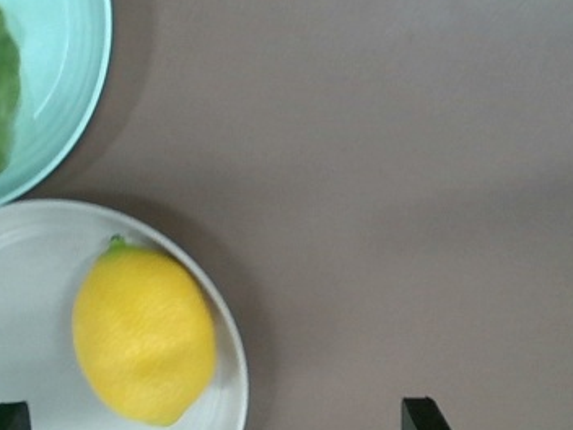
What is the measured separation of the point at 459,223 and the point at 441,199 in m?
0.02

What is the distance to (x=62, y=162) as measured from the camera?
32.9 cm

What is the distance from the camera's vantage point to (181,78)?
31.9 centimetres

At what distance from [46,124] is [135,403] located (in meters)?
0.14

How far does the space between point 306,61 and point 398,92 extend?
0.159 ft

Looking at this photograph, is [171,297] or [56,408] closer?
[171,297]

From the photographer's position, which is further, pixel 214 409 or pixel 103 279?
pixel 214 409

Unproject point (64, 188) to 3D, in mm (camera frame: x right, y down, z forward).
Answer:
(-119, -15, 332)

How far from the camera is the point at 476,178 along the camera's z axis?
0.33m

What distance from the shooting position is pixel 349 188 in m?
0.33

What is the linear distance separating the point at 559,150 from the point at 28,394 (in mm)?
314

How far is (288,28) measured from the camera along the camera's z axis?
1.024 feet

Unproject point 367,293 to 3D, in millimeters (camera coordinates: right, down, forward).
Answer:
(43, 42, 341)

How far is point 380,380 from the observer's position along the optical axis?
35.1 centimetres

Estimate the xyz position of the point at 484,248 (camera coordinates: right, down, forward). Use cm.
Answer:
(10.3, 1.7, 33.4)

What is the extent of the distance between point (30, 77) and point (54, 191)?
0.201 ft

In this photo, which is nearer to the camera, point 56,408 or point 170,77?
point 170,77

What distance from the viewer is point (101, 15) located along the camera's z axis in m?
0.29

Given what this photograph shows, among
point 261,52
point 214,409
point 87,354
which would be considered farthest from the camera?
point 214,409

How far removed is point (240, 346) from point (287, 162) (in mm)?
96

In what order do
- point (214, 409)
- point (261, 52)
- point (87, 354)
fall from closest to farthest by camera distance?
point (87, 354)
point (261, 52)
point (214, 409)

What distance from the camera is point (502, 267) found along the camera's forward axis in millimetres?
336

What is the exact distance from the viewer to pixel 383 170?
0.33 m
